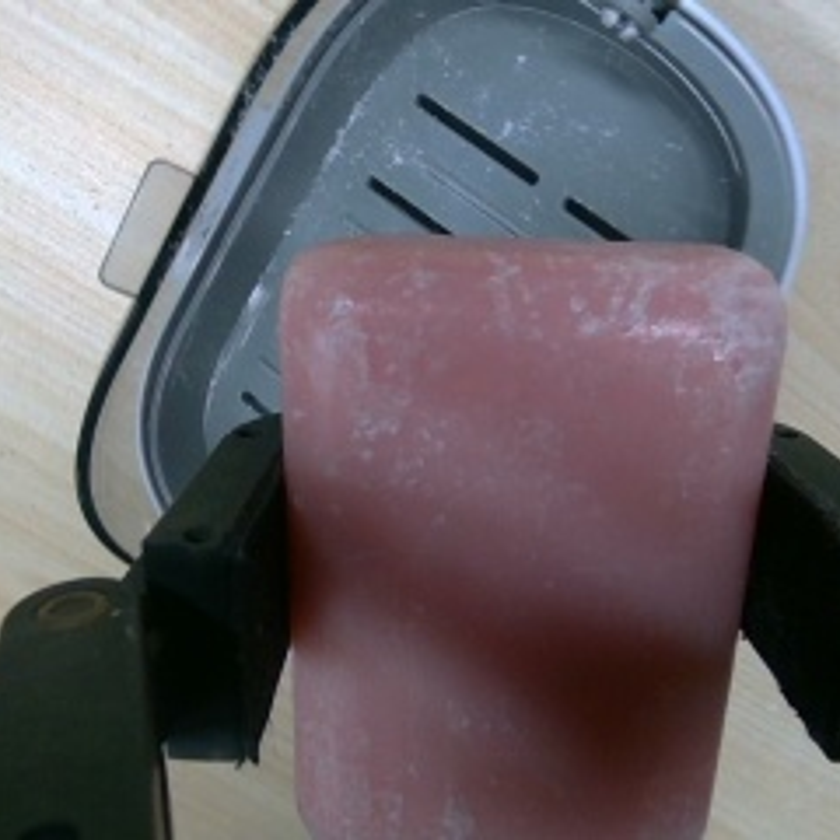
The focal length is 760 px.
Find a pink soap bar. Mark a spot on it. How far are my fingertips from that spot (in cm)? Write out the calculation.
Where the fingertips would meet: at (503, 463), depth ≈ 11.2 cm
Pink soap bar: at (530, 379), depth ≈ 7.4 cm
Forward = object depth − fingertip depth = 7.4 − 11.2 = -3.8 cm
Right of the fingertips ≈ 0.0 cm
Down from the fingertips ≈ -1.0 cm
Total distance = √(forward² + right² + down²) = √((-3.8)² + 0.0² + (-1.0)²) = 3.9 cm
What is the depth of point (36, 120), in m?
0.165
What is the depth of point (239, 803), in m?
0.229
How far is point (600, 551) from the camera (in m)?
0.078
